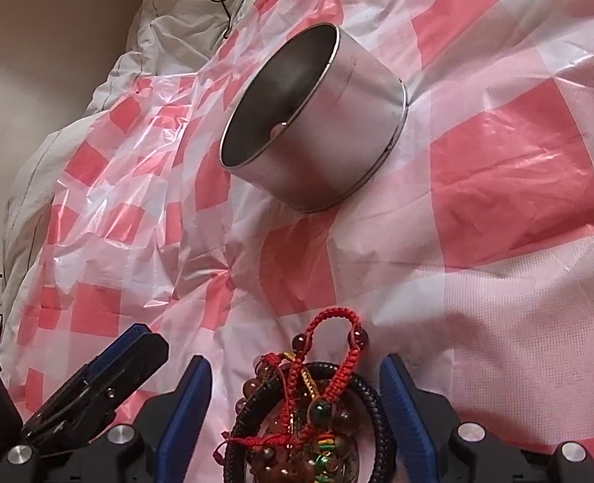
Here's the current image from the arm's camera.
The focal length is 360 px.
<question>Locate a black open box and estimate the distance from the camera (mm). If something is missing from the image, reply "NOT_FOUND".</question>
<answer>NOT_FOUND</answer>
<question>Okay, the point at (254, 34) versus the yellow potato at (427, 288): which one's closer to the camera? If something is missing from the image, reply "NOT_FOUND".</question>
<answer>NOT_FOUND</answer>
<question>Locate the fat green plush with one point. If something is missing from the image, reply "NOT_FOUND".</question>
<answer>NOT_FOUND</answer>
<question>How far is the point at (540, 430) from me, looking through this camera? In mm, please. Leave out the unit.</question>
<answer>69</answer>
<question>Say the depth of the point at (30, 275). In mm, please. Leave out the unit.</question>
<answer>418</answer>
